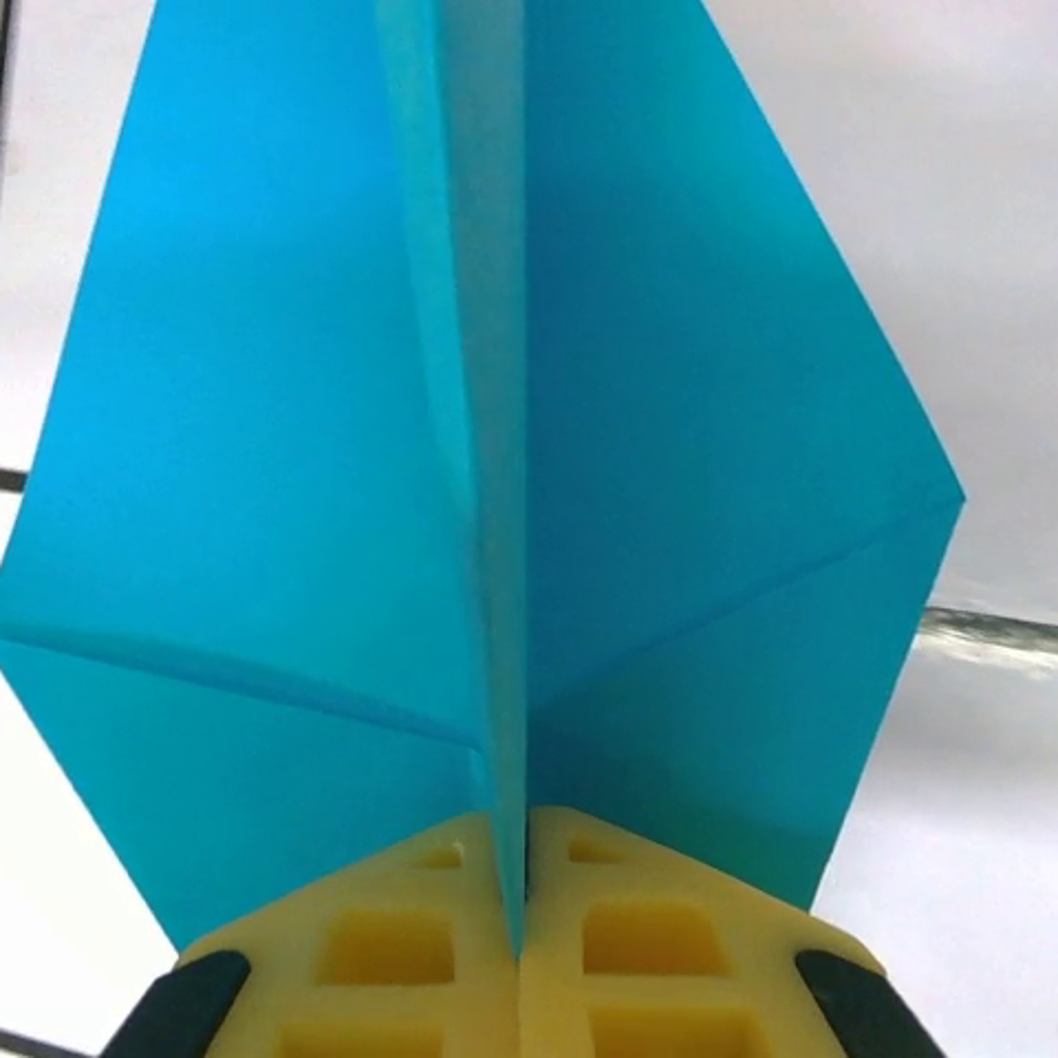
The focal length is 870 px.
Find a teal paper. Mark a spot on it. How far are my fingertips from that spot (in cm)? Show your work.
Where the fingertips would meet: at (516, 859), depth ~ 9.3 cm
Teal paper: at (362, 527), depth ~ 9.5 cm
Forward = object depth - fingertip depth = 9.5 - 9.3 = 0.2 cm
Right of the fingertips ~ -1.7 cm
Down from the fingertips ~ -3.6 cm
Total distance = sqrt(forward**2 + right**2 + down**2) = sqrt(0.2**2 + (-1.7)**2 + (-3.6)**2) = 4.0 cm
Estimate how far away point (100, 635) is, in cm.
9.0
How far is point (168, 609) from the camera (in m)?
0.091
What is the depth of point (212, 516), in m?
0.092
